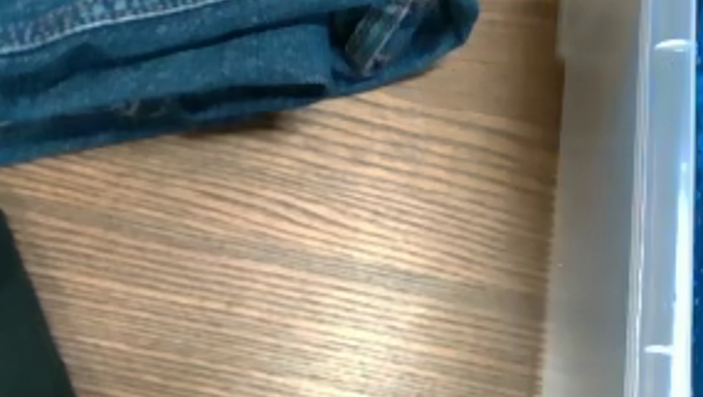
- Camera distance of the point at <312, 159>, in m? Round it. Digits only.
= 0.33
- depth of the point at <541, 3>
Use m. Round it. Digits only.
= 0.36
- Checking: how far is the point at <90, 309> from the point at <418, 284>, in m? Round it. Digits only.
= 0.13
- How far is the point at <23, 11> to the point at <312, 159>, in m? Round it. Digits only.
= 0.12
